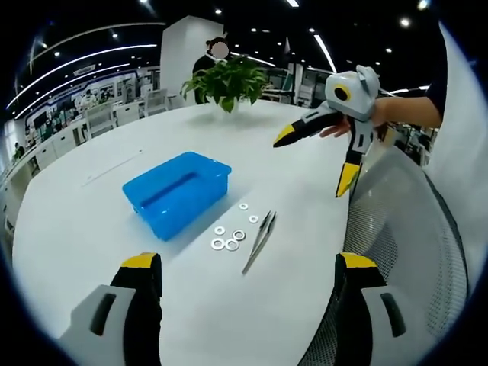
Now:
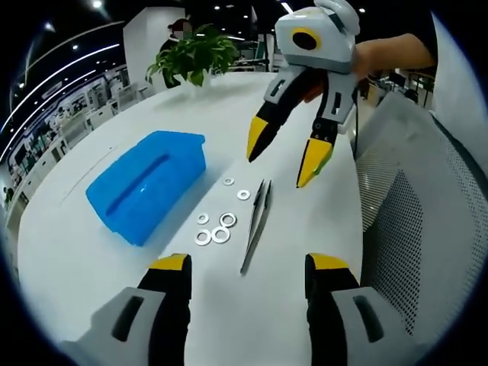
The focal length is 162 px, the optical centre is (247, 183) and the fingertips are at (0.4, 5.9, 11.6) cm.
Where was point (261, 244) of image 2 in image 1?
[259, 256]
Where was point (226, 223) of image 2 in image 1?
[237, 237]
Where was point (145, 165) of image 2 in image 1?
[176, 177]
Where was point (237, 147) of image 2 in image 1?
[254, 179]
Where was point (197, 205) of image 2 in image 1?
[217, 220]
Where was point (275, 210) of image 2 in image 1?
[274, 235]
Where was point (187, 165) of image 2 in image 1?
[213, 187]
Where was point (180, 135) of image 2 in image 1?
[210, 161]
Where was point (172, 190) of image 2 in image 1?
[199, 203]
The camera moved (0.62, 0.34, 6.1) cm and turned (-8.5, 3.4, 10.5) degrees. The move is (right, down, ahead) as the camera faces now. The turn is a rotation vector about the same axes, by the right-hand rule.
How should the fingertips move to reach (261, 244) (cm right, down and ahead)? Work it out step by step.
Match in image 1: (259, 256)
Lens distortion: too large to triangulate
Depth by eye ≈ 14.9 cm
Right of the camera ≈ 1.3 cm
Down from the camera ≈ 5.9 cm
From the fingertips = (right, down, depth) − fingertips = (1.3, 5.9, 14.9) − (0.4, 5.9, 11.6) = (0.9, 0.0, 3.3) cm
Would closing now pinch that exact spot? no
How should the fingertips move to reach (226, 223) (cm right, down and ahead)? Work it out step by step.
Match in image 1: (237, 237)
Lens distortion: too large to triangulate
Depth by eye ≈ 16.9 cm
Right of the camera = (x − centre x) × depth / focal length = (226 − 247) × 16.9 / 162 = -2.2 cm
Down from the camera = (y − centre y) × depth / focal length = (223 − 183) × 16.9 / 162 = 4.2 cm
From the fingertips = (right, down, depth) − fingertips = (-2.2, 4.2, 16.9) − (0.4, 5.9, 11.6) = (-2.6, -1.7, 5.3) cm
Would closing now pinch that exact spot? no
